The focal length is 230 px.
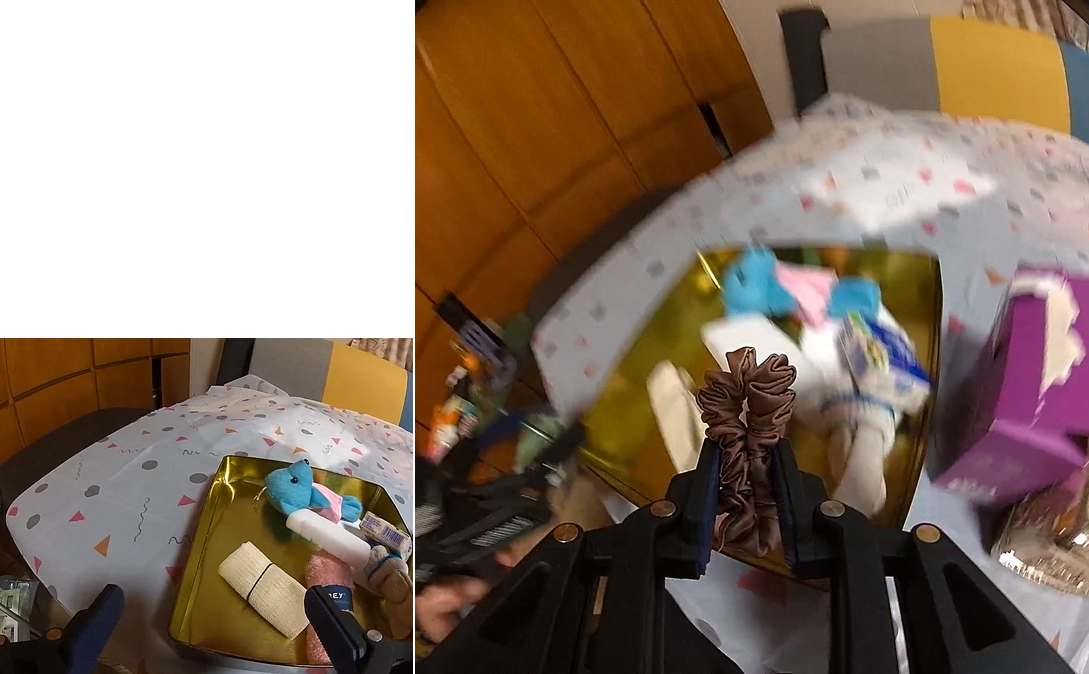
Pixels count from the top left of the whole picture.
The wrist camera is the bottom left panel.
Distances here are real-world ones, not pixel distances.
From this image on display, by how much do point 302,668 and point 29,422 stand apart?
0.959m

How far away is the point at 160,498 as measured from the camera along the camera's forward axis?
34.3 cm

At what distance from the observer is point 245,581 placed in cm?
20.6

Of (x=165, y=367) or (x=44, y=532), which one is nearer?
(x=44, y=532)

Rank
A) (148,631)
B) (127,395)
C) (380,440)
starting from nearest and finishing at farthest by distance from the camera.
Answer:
(148,631)
(380,440)
(127,395)

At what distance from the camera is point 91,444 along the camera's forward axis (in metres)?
0.514

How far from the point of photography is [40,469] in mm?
432

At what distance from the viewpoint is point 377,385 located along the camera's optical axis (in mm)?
680

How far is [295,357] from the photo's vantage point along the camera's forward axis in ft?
2.739

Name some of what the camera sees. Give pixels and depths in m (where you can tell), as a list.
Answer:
- beige bandage (263,586): 0.197 m
- gold tin (211,528)
- blue plush toy (292,491): 0.269 m
- white roll (330,539): 0.201 m

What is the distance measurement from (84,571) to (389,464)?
81.5 centimetres

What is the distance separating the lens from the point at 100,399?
0.865m

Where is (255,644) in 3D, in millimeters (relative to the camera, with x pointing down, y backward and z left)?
(127, -177, -44)

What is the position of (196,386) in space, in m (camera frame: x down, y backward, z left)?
(-0.841, -1.432, 0.076)

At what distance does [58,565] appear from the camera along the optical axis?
0.802 ft

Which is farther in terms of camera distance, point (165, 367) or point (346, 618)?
point (165, 367)

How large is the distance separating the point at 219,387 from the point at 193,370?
62.8cm

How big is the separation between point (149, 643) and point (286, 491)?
231 mm
